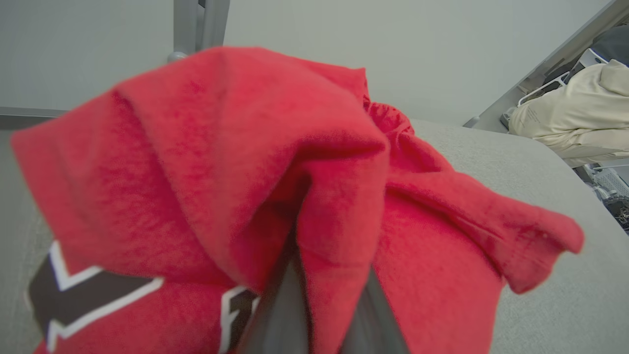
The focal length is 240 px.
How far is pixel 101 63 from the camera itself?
39.7 cm

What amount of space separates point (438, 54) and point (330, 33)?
0.931 ft

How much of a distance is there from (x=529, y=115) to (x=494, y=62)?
730mm

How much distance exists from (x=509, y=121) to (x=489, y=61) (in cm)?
80.9

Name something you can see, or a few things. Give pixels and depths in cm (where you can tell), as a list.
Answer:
- seat (540, 309)
- beige garment (579, 113): 93.8 cm
- red clothing (245, 162)

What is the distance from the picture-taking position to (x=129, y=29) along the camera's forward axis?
37.3 cm

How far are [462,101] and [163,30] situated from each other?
2.573 ft

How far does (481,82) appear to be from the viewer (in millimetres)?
690

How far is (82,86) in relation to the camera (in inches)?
16.31

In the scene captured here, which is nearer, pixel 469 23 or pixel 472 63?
pixel 469 23

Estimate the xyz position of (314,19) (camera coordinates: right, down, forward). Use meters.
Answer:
(-0.002, -0.322, 0.447)

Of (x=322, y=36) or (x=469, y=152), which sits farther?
(x=322, y=36)

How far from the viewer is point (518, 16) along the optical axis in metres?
0.535

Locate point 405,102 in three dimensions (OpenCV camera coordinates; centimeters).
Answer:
(25.3, -25.3, 67.8)

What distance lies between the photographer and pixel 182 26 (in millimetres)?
394

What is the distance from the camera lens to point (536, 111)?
110.0 centimetres

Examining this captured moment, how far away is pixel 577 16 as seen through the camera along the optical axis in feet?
1.757

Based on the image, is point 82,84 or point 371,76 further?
point 371,76
